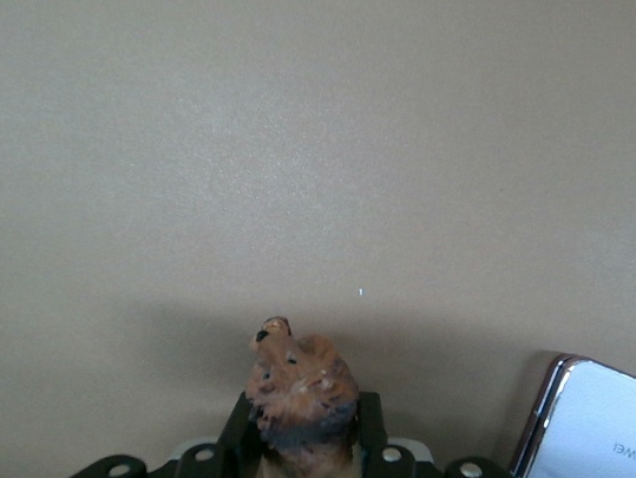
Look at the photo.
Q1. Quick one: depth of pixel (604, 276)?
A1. 19 centimetres

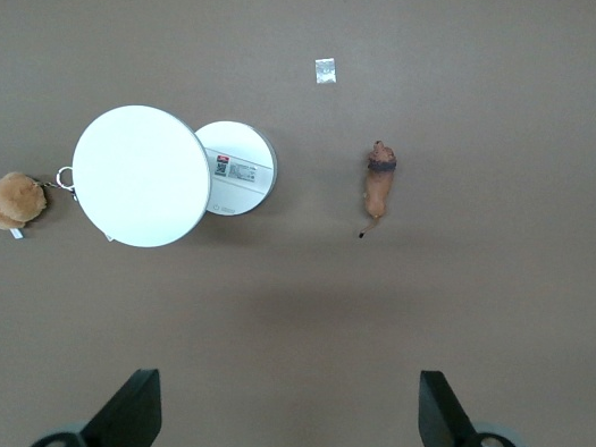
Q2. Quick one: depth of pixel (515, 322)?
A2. 59 centimetres

